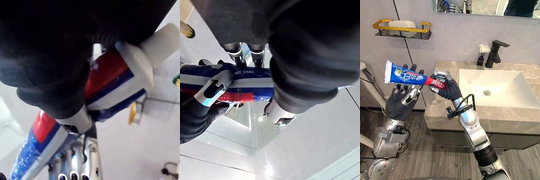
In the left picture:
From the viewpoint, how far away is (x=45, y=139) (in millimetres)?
110

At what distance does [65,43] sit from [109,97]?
53 mm

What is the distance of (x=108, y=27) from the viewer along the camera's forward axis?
0.212ft

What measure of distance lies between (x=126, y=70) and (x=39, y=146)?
0.369 feet

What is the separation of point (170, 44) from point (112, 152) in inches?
41.40

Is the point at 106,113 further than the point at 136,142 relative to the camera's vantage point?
No

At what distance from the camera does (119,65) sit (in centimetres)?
8.2

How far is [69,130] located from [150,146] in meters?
0.76

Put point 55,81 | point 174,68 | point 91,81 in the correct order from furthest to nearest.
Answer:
point 174,68
point 91,81
point 55,81

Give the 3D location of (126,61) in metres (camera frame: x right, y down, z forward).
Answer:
(0.026, -0.021, 0.080)

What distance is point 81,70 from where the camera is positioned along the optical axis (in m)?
0.07

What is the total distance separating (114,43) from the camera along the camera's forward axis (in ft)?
0.26

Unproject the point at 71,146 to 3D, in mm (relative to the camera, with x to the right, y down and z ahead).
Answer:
(-22, 67, 132)

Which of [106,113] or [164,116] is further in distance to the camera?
[164,116]

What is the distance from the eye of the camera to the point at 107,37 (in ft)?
0.24

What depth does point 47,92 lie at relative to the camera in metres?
0.07

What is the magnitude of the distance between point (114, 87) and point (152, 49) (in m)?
0.04

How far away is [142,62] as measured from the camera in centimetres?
7.8

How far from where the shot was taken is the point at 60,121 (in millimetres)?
88

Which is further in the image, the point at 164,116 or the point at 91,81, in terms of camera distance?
the point at 164,116

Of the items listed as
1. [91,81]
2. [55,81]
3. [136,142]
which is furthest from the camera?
[136,142]

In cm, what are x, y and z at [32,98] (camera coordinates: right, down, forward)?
(-3.5, 0.5, 7.2)
